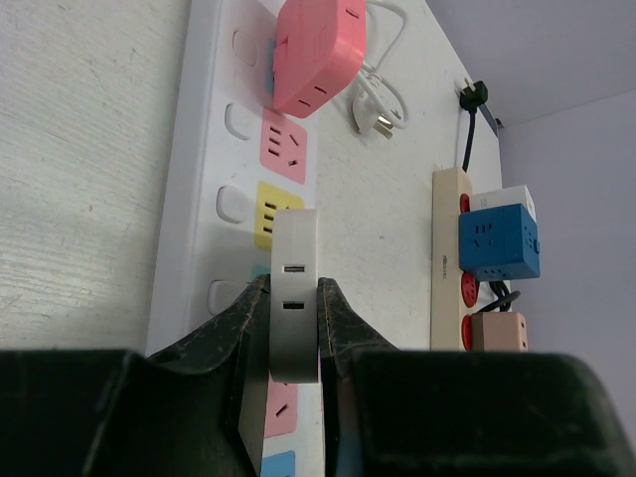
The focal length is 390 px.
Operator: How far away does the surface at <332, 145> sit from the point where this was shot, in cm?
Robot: 29.6 centimetres
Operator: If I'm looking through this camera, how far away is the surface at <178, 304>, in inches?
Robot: 6.0 inches
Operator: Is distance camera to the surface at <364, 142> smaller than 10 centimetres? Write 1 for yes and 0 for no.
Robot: 0
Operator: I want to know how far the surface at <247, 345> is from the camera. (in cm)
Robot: 8.3 centimetres
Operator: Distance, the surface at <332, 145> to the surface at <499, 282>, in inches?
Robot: 12.3 inches
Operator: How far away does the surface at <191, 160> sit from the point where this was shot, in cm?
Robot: 16.7 centimetres
